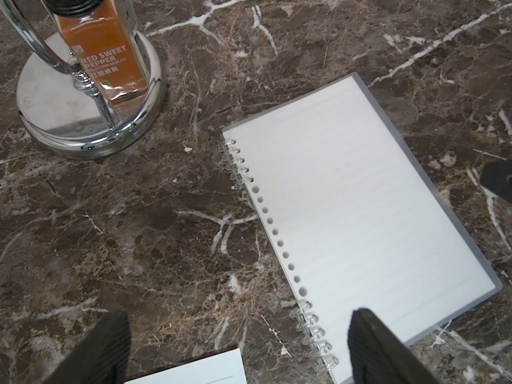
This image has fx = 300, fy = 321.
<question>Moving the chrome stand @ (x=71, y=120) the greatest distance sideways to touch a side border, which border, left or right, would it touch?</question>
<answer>Right.</answer>
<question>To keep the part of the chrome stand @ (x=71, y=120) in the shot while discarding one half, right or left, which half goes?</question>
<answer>Right.</answer>
